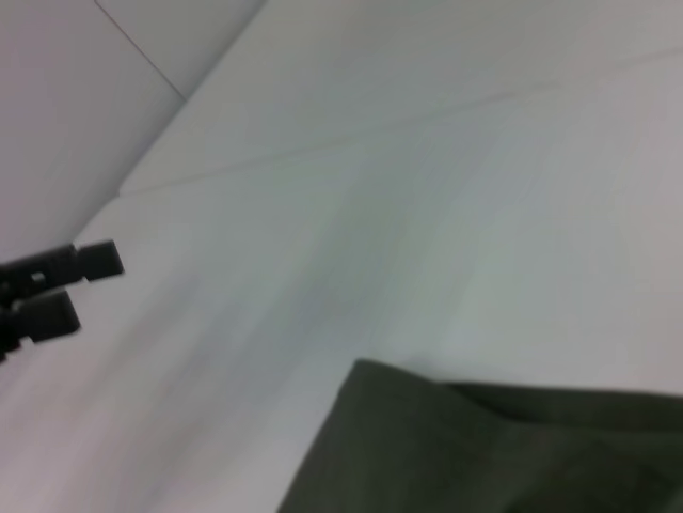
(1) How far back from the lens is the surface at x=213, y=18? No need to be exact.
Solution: 98 cm
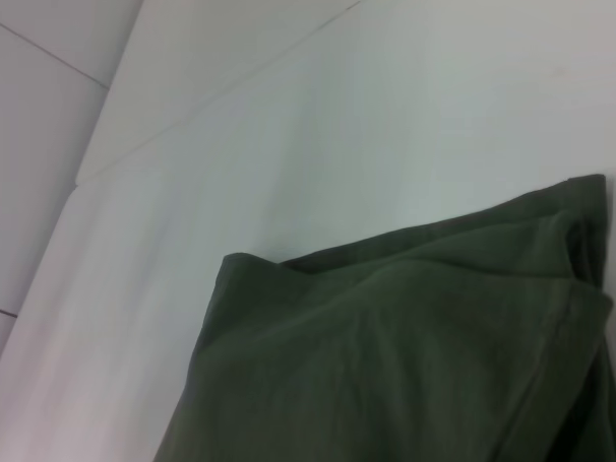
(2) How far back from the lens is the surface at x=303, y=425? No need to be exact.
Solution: 26 cm
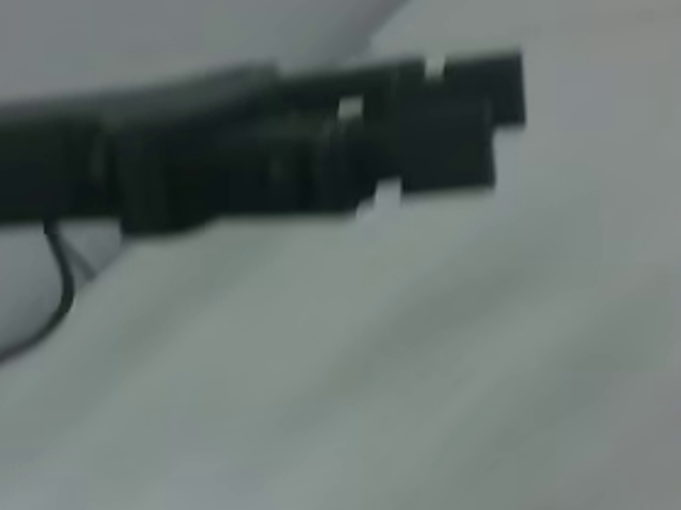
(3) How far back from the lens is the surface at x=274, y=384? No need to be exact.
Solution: 56 cm
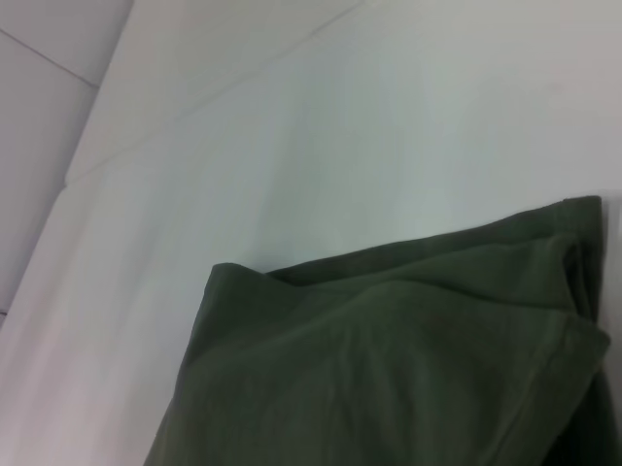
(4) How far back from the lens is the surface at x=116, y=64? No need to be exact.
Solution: 97 cm
